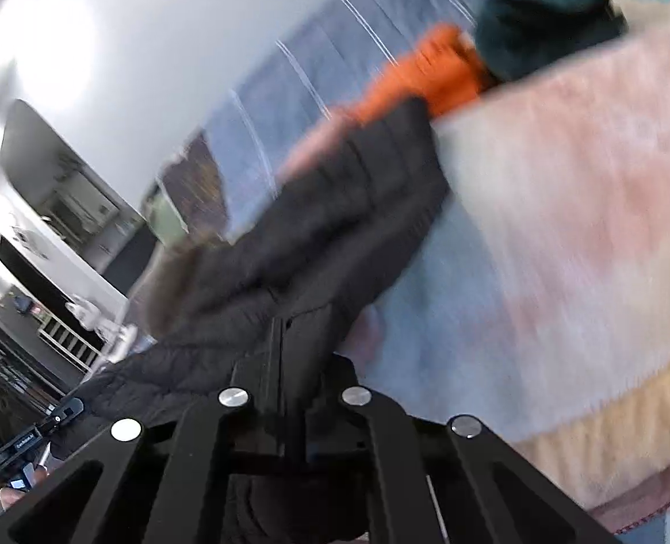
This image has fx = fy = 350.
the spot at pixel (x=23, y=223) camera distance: 8.0 ft
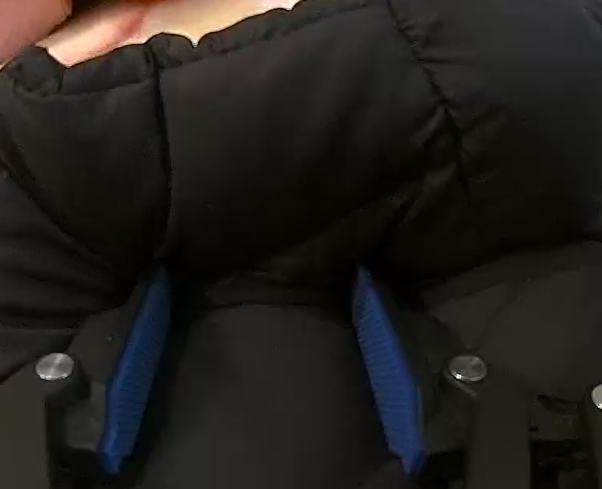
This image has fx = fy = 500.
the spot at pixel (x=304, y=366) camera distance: 0.3 ft
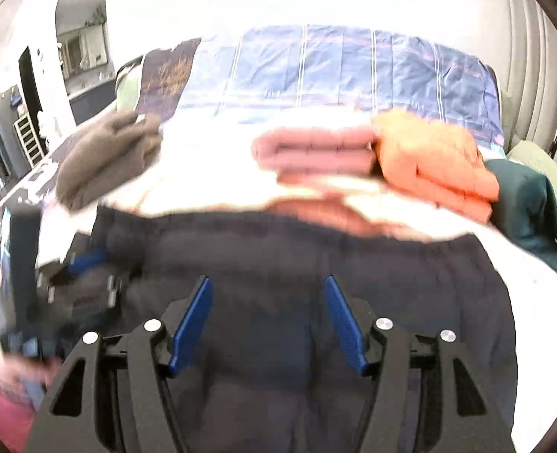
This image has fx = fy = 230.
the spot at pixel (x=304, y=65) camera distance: 2.6 ft
